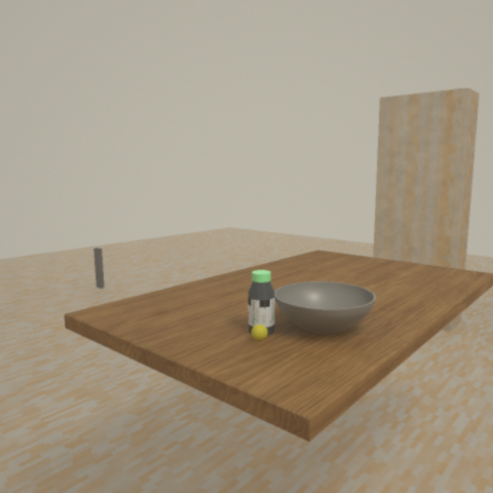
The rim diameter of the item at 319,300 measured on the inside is 163 millimetres.
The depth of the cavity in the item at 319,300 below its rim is 58 millimetres.
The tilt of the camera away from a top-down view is 80°.
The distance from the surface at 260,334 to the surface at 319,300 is 171 millimetres.
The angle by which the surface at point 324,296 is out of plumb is 36°.
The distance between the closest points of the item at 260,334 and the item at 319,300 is 38 millimetres.
